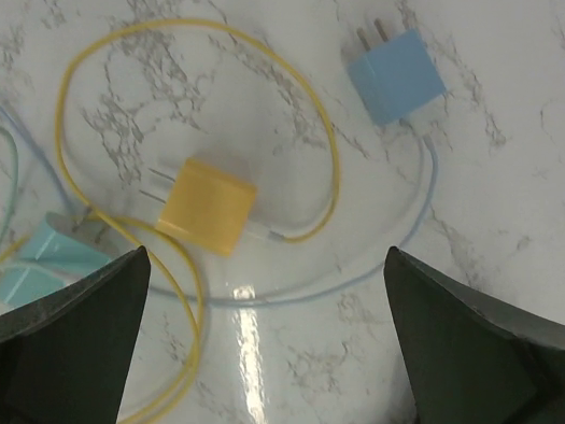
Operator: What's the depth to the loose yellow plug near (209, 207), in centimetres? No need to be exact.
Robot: 22 cm
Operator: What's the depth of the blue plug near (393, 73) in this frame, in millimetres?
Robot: 239 mm
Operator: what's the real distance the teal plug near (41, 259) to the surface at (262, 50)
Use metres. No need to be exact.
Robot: 0.17 m
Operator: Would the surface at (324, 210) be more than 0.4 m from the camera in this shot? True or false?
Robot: False
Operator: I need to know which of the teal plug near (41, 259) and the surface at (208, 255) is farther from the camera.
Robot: The surface at (208, 255)
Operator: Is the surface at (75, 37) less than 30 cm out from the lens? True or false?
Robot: True
